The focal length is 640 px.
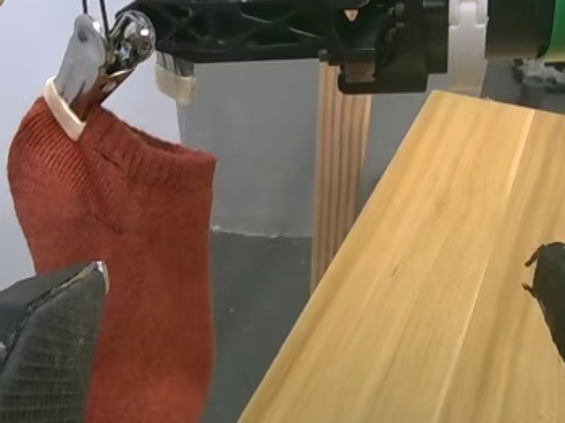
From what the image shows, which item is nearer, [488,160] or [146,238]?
[146,238]

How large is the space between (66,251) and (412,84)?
135mm

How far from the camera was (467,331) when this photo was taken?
0.393 meters

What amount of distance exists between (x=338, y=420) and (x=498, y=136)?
1.068ft

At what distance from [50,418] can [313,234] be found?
1.868ft

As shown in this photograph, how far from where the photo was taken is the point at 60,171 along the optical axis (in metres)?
0.219

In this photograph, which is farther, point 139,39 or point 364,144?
point 364,144

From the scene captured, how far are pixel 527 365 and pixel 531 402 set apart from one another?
0.026 meters

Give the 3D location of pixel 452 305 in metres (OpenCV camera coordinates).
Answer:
(0.109, 0.060, 0.411)

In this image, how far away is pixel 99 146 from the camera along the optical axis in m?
0.220

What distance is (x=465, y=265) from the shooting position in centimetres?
44.0

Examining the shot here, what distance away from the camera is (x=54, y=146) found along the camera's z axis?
0.712ft

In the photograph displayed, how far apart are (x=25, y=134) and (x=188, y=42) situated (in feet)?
0.226

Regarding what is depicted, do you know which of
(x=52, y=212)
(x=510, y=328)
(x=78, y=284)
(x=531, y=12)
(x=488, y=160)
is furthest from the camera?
(x=488, y=160)

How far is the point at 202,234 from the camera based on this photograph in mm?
259

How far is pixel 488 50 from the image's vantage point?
18.3cm

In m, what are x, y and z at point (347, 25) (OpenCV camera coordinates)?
(0.018, -0.052, 0.178)

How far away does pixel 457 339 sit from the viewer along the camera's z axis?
389 millimetres

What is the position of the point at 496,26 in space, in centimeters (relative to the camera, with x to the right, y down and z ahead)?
(5.8, -5.1, 17.5)

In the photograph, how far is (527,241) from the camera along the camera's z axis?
457mm

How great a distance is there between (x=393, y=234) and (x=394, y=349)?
0.360ft

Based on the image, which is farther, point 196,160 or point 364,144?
point 364,144

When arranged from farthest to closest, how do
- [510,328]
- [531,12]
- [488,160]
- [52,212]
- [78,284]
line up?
[488,160] > [510,328] > [52,212] > [531,12] > [78,284]
